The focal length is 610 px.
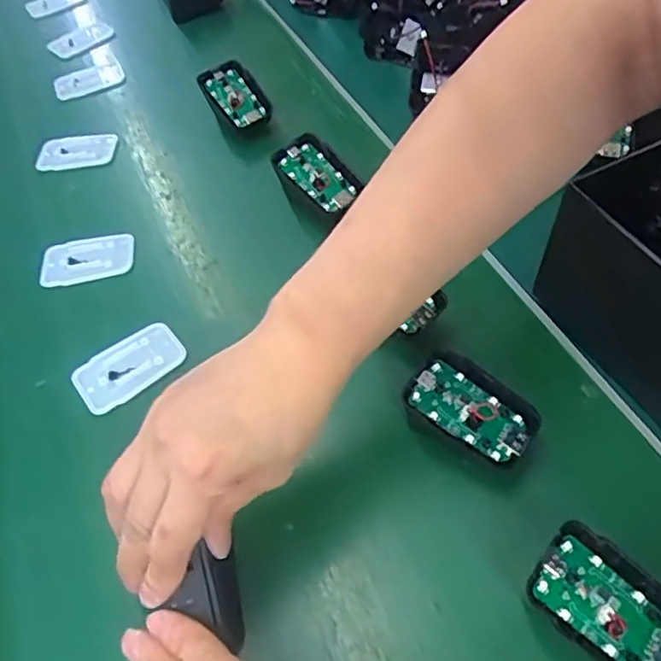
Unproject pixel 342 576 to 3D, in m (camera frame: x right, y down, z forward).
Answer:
(0.006, 0.125, 0.311)

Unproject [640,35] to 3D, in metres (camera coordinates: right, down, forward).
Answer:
(0.127, -0.121, 0.249)

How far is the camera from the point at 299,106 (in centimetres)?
54.0

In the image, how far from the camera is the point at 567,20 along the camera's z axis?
254mm

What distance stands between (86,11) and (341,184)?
477 millimetres

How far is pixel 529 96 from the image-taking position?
262mm

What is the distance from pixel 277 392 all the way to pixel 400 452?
158 mm

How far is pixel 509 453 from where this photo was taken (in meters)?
0.319

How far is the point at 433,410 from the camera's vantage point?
1.070 ft

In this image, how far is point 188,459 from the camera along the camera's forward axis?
24.6 cm

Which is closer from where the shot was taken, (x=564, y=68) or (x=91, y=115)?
(x=564, y=68)

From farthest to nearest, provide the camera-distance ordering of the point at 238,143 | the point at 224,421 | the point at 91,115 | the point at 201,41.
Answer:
the point at 201,41
the point at 91,115
the point at 238,143
the point at 224,421

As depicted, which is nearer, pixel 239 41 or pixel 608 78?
pixel 608 78

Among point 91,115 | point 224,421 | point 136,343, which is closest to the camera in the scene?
point 224,421

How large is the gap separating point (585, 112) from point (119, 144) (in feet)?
1.373

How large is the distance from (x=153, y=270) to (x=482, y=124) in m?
0.275

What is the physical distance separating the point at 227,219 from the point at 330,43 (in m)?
0.248

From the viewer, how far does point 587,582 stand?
0.268 m

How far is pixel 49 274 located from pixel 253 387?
0.884 ft

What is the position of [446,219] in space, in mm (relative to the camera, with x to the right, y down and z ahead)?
(51, -49, 271)

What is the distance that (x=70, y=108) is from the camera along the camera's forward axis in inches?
23.58

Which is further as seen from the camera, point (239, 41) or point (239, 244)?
point (239, 41)

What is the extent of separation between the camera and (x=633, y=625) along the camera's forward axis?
0.262 metres
